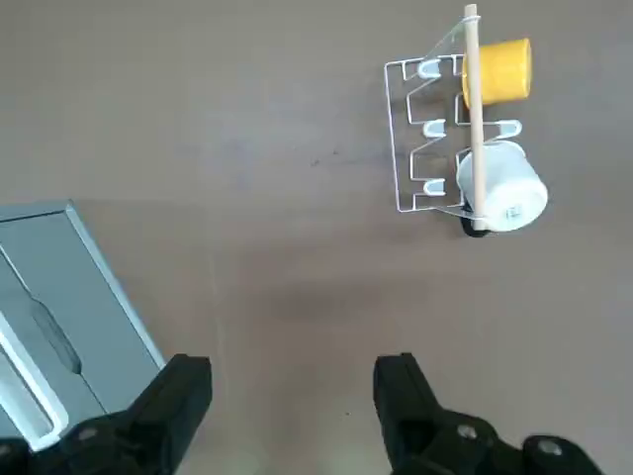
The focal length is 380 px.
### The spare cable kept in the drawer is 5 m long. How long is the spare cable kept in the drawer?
5 m

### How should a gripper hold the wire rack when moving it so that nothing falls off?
Gently, keeping it steady and level

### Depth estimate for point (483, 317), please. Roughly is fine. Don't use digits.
Sixty-six centimetres

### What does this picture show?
A robot gripper's black fingers are above a plain surface with a rack holding cups and a grey-blue object at the left edge.

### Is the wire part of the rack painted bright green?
No, it's white

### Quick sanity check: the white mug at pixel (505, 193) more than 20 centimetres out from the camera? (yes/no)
Yes

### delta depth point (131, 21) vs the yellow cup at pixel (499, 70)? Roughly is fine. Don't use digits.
Twelve centimetres

